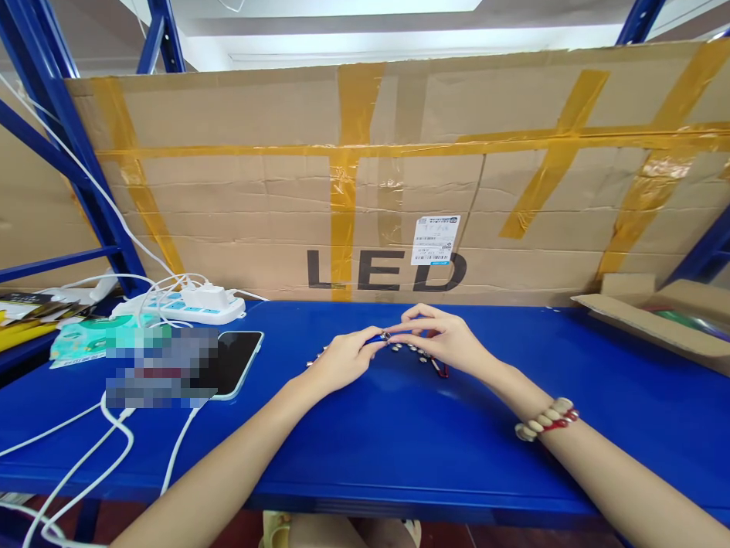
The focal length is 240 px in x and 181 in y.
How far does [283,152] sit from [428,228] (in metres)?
0.314

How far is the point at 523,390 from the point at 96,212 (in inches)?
29.00

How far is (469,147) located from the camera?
428 mm

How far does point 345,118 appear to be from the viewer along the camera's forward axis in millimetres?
398

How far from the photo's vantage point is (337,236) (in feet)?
1.598

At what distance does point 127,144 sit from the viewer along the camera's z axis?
35.6 centimetres

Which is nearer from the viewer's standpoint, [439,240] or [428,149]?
[428,149]

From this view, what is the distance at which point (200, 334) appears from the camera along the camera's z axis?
36.1 cm

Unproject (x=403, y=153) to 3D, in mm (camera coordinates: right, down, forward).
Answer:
(61, -263, 420)

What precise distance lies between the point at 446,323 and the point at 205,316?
40.1 cm

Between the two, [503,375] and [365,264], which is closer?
[503,375]

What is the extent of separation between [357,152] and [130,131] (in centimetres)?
38.6

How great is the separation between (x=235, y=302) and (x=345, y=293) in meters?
0.241

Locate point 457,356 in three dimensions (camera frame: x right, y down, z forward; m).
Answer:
(0.099, 0.119, 0.287)

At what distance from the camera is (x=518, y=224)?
0.499 metres

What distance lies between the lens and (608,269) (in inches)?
22.97

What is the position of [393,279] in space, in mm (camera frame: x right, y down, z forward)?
(59, 16, 551)

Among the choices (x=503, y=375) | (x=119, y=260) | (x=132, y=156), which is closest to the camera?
(x=503, y=375)

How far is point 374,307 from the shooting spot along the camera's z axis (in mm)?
592

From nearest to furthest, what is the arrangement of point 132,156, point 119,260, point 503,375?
point 503,375, point 132,156, point 119,260

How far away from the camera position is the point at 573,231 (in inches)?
20.51

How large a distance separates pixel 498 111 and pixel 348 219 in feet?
1.030

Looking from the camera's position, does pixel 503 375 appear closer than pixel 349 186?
Yes
